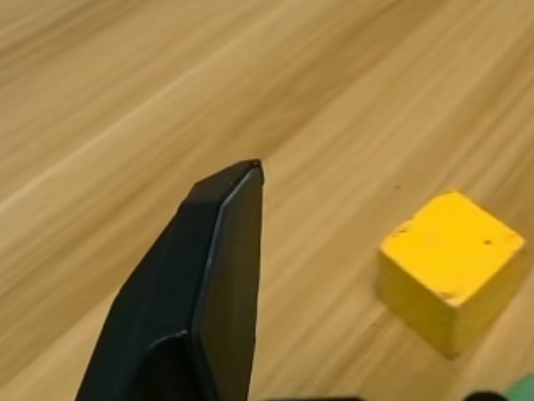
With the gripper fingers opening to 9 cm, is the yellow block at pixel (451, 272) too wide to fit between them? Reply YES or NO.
NO
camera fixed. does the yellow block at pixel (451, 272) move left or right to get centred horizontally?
left
